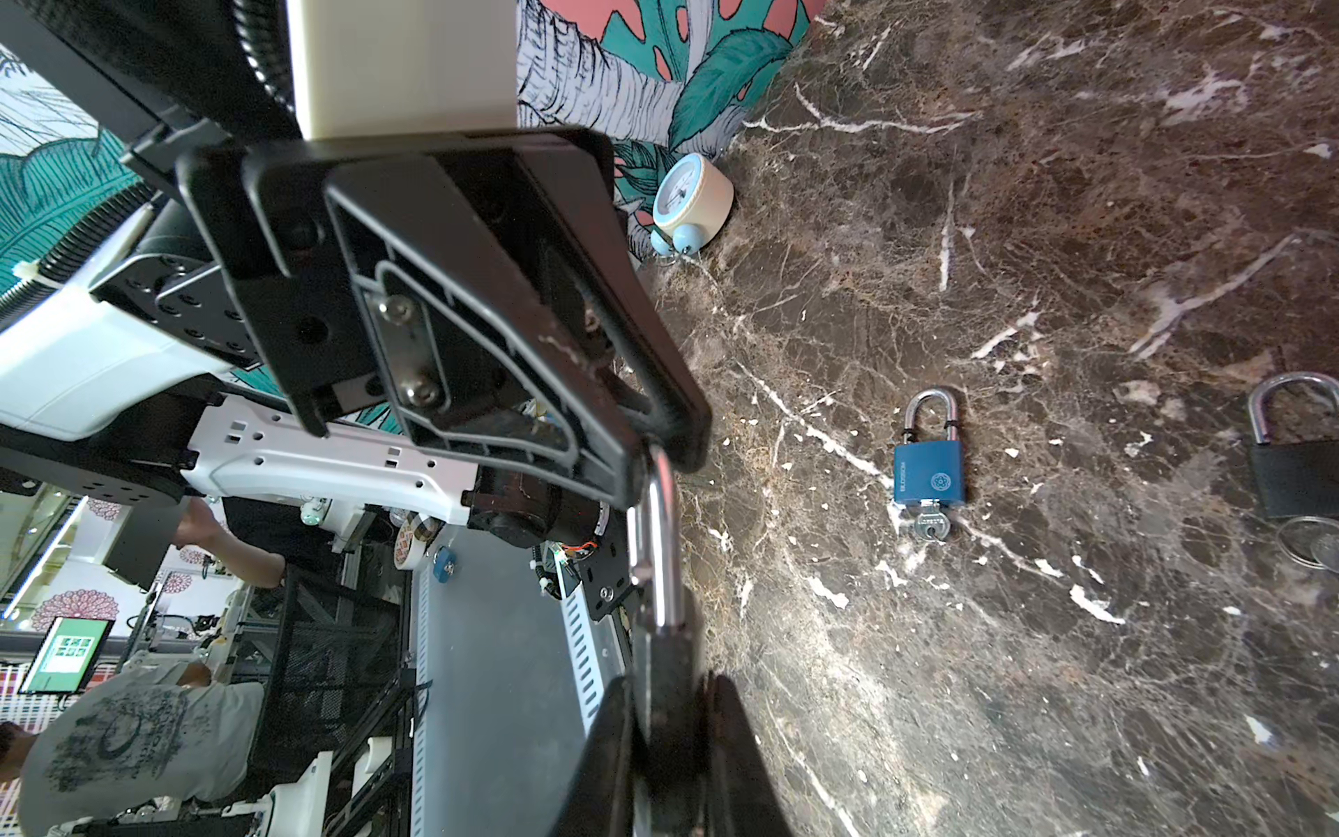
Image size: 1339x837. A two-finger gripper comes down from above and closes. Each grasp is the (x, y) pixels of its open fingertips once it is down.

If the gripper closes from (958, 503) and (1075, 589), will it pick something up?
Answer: No

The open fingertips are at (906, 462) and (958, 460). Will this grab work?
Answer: No

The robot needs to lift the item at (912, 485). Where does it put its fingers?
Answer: [[883, 465], [987, 458]]

